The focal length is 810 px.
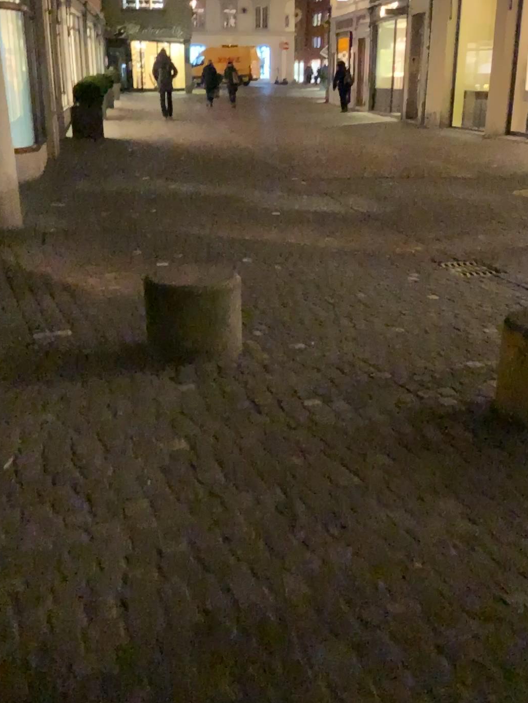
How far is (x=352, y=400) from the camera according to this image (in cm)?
354

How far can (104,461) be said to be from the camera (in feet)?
9.76

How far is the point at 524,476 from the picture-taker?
9.36 feet

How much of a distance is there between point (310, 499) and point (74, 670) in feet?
3.34

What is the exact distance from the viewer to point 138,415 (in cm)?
338

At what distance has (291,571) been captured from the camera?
2260 mm

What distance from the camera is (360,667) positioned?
6.17ft

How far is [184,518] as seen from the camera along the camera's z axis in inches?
101

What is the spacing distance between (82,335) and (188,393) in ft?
3.60

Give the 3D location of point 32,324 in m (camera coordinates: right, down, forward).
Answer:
(-1.32, -0.15, 4.67)

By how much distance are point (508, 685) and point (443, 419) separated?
163 cm

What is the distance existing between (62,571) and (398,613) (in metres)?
0.94

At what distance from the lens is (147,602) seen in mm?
2144

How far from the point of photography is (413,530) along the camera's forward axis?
2.48 meters

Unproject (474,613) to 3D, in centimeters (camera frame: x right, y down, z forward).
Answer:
(55, 68, 206)

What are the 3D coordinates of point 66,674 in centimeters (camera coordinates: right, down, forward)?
(-46, 75, 188)
